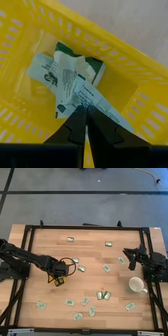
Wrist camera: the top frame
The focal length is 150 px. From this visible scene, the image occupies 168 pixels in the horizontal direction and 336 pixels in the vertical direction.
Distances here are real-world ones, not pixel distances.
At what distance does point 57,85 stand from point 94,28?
6.0 centimetres

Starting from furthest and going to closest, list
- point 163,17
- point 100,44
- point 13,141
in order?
point 163,17 → point 13,141 → point 100,44

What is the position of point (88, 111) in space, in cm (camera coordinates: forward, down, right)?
(9.3, 1.7, 0.2)

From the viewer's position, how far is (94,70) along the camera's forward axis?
0.140 m

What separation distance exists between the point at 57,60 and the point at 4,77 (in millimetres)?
57

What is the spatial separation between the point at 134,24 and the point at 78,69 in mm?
68

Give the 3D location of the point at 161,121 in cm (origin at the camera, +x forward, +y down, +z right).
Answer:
(12.1, 2.9, 5.8)

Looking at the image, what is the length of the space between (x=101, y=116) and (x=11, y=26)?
0.101 m

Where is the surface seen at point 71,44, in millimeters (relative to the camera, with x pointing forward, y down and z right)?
(139, -36, -12)

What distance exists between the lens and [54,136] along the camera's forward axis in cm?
6.1

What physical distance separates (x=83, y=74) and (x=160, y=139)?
7.6 cm

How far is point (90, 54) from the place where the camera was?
14.1cm

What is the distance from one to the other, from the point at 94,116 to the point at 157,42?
0.352 feet

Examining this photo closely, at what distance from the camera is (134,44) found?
0.149 m

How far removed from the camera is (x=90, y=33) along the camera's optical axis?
0.093 m

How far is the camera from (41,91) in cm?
14.8

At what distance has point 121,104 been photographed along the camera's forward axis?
156 millimetres

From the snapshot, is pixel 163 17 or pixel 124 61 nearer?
pixel 124 61

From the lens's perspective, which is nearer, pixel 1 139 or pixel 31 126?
pixel 1 139

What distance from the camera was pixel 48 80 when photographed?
140 millimetres

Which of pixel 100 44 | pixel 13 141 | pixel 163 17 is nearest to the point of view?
pixel 100 44

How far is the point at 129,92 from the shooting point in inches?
6.08

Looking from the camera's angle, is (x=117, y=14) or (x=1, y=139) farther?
(x=117, y=14)
